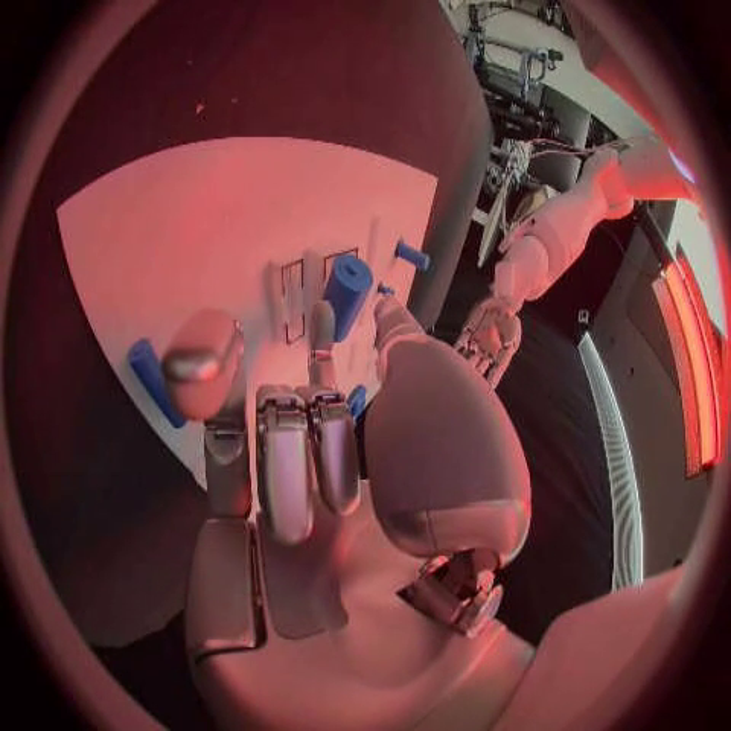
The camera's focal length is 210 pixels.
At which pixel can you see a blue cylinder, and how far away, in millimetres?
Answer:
x=346, y=291, 147 mm
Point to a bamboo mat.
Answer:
not in the image
